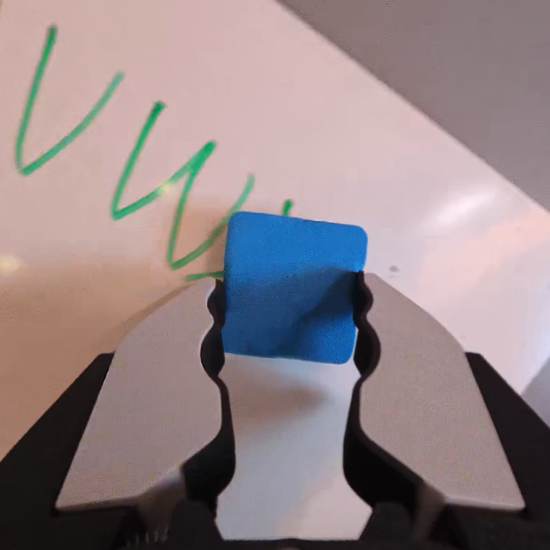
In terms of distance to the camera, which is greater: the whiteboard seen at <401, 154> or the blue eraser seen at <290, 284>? the whiteboard
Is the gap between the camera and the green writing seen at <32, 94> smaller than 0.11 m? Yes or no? no
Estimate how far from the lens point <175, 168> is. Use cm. approx. 15.5 cm
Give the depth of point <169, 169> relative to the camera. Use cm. approx. 15.5 cm
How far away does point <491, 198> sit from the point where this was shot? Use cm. approx. 15.5 cm
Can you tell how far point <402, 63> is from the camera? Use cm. approx. 15.5 cm
